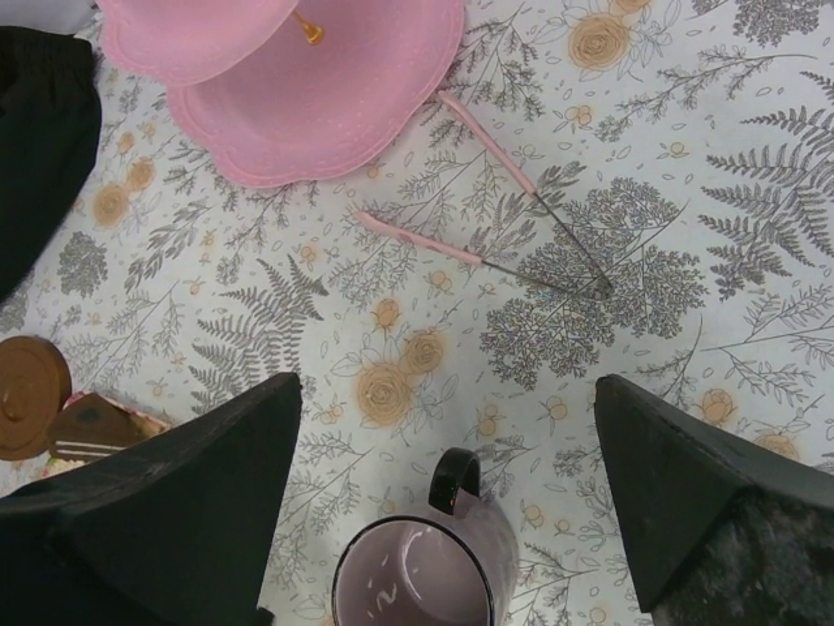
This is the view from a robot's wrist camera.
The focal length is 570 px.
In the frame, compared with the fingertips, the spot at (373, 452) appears lower.
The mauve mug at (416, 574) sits 9 inches from the gripper's fingertips.
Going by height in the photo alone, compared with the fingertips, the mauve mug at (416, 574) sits lower.
